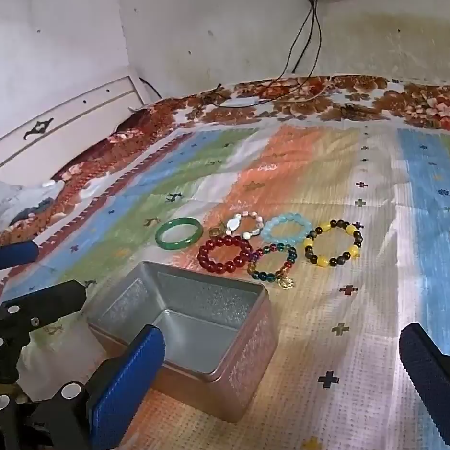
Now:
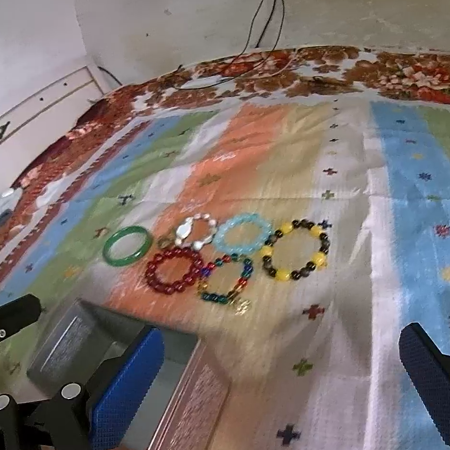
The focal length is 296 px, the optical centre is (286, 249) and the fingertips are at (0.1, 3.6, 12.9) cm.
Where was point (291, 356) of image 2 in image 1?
[329, 323]
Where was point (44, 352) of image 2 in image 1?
[105, 304]
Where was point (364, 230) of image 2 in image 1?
[391, 231]
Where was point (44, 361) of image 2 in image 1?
[102, 312]
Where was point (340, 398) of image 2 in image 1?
[372, 353]
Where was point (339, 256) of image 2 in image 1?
[369, 250]
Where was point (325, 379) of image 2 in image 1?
[360, 338]
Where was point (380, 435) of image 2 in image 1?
[405, 388]
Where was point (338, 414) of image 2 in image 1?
[371, 366]
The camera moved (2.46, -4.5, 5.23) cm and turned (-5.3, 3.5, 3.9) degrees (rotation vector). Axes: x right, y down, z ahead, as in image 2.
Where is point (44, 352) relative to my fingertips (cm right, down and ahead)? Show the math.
In image 1: (105, 304)
Lens distortion: too large to triangulate
Depth by eye ≈ 16.9 cm
Right of the camera ≈ -19.7 cm
Down from the camera ≈ 8.4 cm
Offset = (right, down, depth) - fingertips = (-19.7, 8.4, 16.9) - (0.1, 3.6, 12.9) = (-19.8, 4.8, 4.0) cm
Between the fingers? no
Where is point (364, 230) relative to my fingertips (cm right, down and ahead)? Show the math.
In image 1: (391, 231)
Lens distortion: small
With the camera's turn undone = (391, 231) rotated by (5.3, -3.5, -3.9) degrees = (370, 197)
Disparity in y = 197 - 230 = -33 px
Pixels from centre = 197 - 249 = -52 px
Depth = (focal length × move down - pixels from centre × move ahead) / disparity = (296 × (-4.5) - (-52) × 5.23) / (-33) = (-1332 - (-271.96)) / (-33) = -1060.04 / (-33) = 32.1 cm
Right of the camera ≈ 8.7 cm
Down from the camera ≈ -2.1 cm
Offset = (right, down, depth) - fingertips = (8.7, -2.1, 32.1) - (0.1, 3.6, 12.9) = (8.6, -5.7, 19.2) cm
Between the fingers? no
